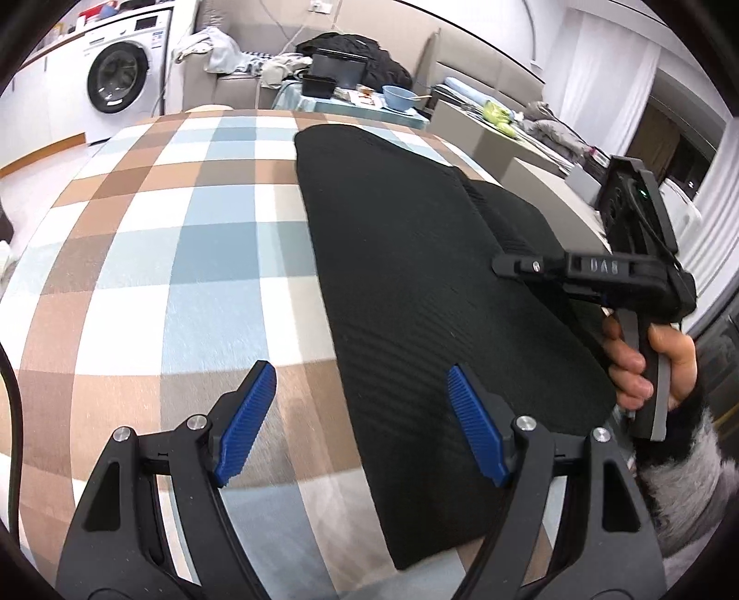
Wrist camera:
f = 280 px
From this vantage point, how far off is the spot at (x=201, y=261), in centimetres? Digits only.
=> 21.1
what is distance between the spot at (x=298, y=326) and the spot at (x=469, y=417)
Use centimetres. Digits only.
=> 14.1
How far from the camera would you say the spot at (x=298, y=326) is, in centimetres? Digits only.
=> 20.0
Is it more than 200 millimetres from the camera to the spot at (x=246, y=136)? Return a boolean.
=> true
